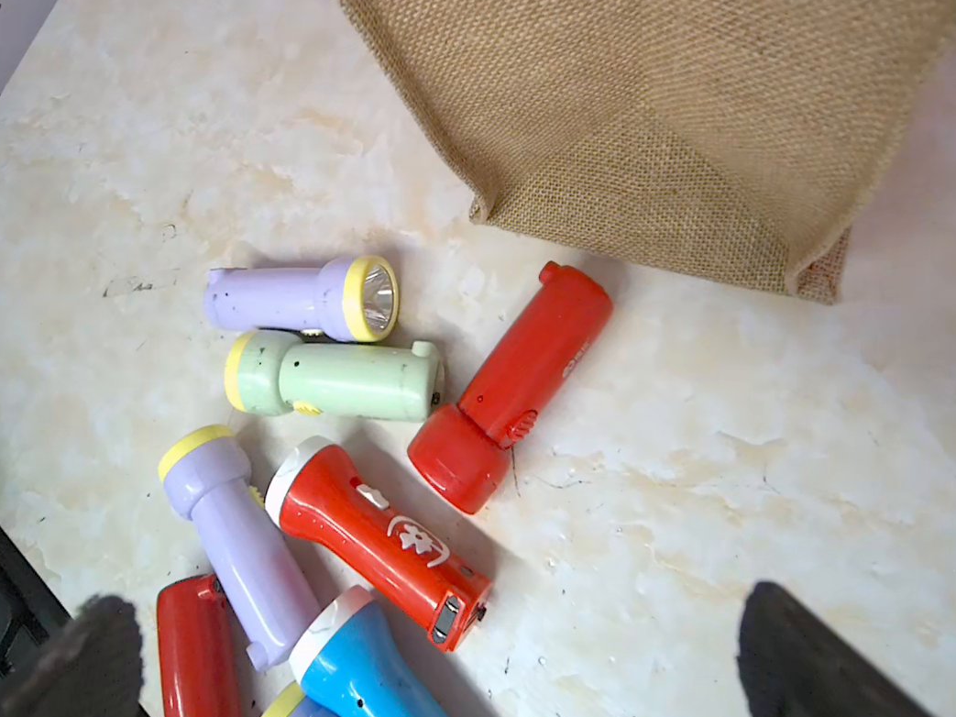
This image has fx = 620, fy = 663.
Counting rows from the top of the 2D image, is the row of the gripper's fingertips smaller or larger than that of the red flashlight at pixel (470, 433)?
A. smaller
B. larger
B.
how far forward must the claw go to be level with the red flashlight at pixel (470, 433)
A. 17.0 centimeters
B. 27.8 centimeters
A.
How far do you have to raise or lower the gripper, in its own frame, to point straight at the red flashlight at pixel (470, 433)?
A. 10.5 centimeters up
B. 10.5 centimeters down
B.
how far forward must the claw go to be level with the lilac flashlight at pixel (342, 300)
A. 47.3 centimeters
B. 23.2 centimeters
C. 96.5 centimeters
B.
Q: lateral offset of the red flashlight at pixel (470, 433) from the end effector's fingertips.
1.3 centimeters right
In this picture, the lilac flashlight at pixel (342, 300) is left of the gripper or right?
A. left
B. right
A.
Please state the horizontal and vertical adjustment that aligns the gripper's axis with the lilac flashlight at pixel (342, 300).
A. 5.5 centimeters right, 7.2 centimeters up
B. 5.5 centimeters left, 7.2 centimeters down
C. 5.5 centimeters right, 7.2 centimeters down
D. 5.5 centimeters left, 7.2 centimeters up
B.
